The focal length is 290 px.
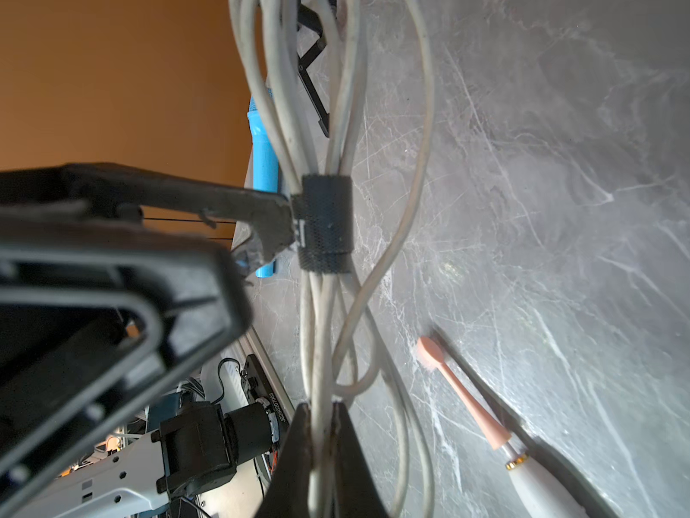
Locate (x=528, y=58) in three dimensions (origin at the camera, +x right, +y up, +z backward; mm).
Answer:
(111, 114, -185)

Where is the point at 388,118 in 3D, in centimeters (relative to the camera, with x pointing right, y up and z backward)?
(3.7, 11.8, -26.2)

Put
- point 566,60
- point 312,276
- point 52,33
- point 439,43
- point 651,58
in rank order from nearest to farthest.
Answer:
point 312,276, point 651,58, point 566,60, point 439,43, point 52,33

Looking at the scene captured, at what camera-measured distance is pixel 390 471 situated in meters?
0.269

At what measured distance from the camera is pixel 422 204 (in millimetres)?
239

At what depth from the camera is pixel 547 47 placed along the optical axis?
0.178 metres

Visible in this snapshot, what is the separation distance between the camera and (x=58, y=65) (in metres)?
0.323

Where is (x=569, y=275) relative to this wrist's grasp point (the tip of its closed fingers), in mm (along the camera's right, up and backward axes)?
(132, 40, -78)

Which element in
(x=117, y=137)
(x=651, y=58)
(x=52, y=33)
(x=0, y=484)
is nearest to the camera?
(x=0, y=484)

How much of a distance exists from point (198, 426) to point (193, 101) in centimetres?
43.3

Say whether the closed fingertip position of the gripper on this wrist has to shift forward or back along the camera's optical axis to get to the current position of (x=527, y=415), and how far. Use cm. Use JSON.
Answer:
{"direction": "forward", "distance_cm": 9.4}

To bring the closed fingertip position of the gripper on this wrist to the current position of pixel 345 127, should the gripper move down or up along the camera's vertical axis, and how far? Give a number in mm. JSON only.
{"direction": "up", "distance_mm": 86}

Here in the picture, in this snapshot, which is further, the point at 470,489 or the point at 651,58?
the point at 470,489

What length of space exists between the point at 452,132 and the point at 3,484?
0.834ft

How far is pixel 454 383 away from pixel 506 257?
8.8 centimetres

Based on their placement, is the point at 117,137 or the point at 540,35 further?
the point at 117,137

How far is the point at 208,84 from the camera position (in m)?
0.429

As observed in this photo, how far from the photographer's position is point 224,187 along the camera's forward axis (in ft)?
0.306

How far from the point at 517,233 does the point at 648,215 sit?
0.055 metres

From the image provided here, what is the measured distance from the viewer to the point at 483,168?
0.205 metres

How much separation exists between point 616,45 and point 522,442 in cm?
21.3

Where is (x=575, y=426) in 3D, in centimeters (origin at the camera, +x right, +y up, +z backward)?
(12.7, -8.6, -17.4)

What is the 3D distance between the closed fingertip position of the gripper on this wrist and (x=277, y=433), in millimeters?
360

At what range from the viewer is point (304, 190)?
0.082 m

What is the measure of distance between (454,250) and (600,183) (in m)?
0.084

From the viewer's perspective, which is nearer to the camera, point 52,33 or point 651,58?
point 651,58

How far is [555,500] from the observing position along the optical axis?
0.545 ft
